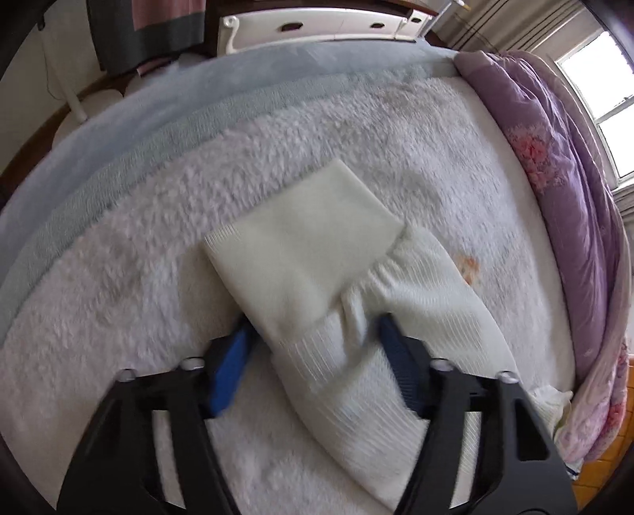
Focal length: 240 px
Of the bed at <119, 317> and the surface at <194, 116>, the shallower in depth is the bed at <119, 317>.
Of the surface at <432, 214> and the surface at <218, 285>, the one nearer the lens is the surface at <218, 285>.
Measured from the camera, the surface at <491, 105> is 30 centimeters away.
